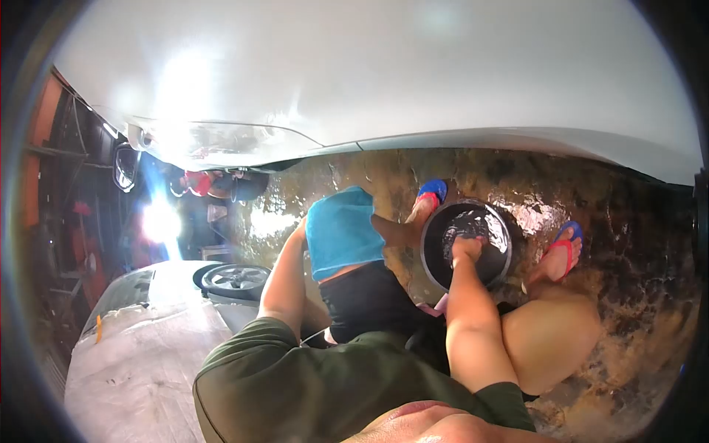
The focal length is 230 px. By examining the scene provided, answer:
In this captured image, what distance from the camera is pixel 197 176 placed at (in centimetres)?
177.1

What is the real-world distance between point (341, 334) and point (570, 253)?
69.9 centimetres

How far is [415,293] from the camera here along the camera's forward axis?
2.958 feet

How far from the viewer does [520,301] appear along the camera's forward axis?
60.7 centimetres

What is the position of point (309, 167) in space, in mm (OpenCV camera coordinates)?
(-347, -382, 1425)

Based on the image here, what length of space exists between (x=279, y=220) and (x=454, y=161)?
1.38 metres

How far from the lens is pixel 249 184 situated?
1.98 m

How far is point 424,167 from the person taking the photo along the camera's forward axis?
87.3 centimetres

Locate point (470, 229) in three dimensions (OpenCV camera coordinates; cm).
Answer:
(34.0, 1.3, 66.4)

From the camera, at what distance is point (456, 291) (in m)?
0.41

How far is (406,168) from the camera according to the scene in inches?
36.97

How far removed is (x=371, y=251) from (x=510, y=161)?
56.3cm

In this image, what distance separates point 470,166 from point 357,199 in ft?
1.46

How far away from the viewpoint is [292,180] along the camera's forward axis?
5.257ft

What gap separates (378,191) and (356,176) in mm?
167

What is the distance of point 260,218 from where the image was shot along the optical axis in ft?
6.53

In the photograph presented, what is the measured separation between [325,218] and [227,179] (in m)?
1.99

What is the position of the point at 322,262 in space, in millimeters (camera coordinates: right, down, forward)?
(-92, 85, 511)
